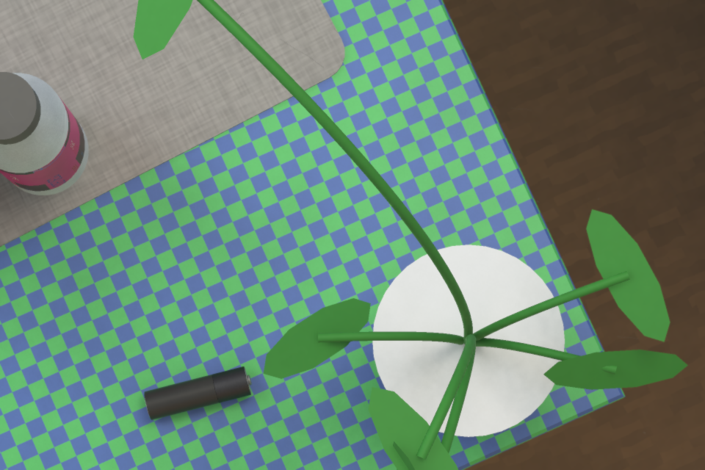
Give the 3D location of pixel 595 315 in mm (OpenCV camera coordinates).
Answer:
(206, 68, 1755)

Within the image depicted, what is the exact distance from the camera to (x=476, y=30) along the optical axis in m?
1.786

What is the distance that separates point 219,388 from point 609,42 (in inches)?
34.28

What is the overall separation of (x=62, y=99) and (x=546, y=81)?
817 mm

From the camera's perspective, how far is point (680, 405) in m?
1.746

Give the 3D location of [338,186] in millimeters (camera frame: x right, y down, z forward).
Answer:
(-7, -24, 1023)

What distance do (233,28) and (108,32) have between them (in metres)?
0.349

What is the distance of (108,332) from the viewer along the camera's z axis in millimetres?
1015

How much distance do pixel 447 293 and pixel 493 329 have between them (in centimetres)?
4.2

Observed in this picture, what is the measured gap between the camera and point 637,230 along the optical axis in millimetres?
1764

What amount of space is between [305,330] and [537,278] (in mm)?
119

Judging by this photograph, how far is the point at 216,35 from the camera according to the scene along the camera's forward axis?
103.1 cm

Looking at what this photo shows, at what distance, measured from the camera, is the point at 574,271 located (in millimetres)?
1760

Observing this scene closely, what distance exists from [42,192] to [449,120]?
0.202 m

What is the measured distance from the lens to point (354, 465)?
1.006m

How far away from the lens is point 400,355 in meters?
0.935

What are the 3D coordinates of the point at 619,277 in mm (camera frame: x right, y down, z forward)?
(111, 18, 867)

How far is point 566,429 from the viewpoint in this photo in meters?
1.744

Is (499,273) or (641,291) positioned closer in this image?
(641,291)
